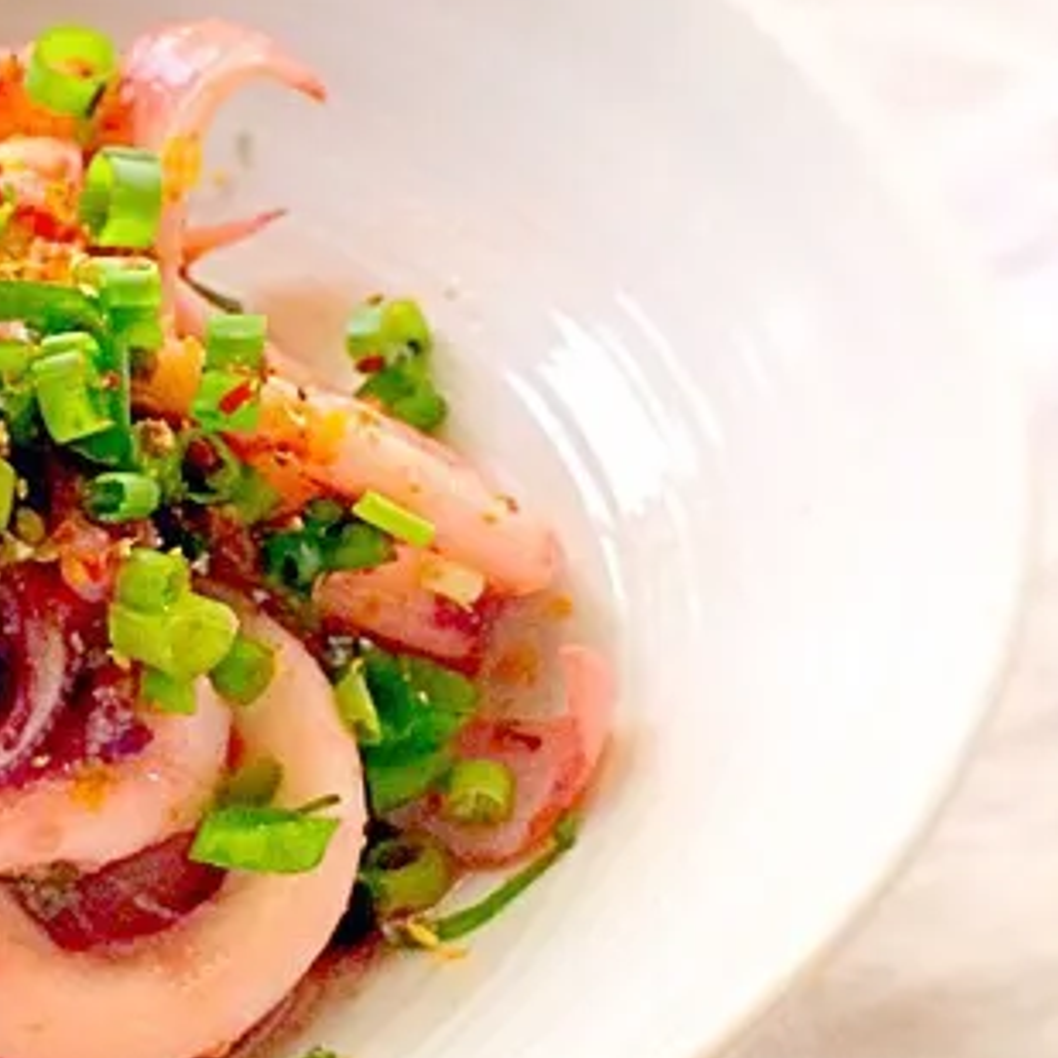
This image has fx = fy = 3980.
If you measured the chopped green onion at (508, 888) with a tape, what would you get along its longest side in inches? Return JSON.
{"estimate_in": 0.5}
